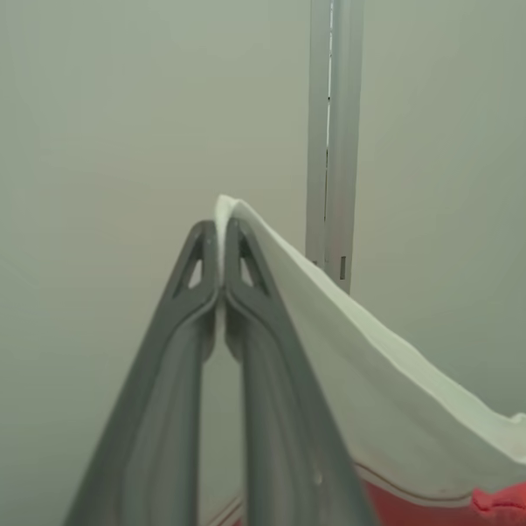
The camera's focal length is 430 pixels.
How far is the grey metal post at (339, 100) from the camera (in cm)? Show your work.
Actual span ≈ 6.7 cm
Edges: (310, 100), (359, 101)
Apparent span = √((359 - 310)² + (101 - 100)²) = 49 px
Distance = focal length · actual span / apparent span = 430 · 6.7 / 49 = 58.8 cm
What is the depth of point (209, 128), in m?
0.525
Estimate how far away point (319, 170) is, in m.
0.577
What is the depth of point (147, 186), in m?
0.518
